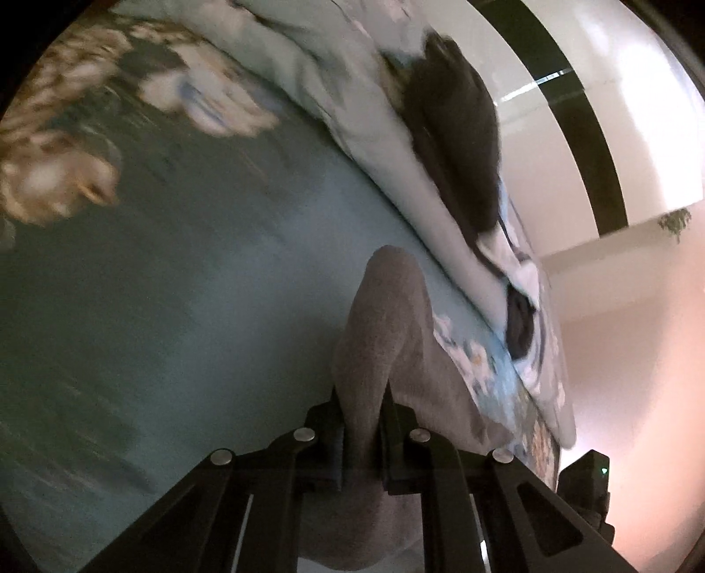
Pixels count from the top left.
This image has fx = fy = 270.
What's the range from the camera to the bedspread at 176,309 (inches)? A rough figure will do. 6 in.
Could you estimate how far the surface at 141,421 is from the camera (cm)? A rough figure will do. 11 cm.
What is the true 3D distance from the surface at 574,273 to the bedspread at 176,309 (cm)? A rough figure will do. 223 cm.
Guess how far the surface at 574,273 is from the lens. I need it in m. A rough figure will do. 1.52 m.
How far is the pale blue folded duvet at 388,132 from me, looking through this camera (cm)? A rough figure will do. 29 cm.
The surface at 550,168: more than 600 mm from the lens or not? Yes.
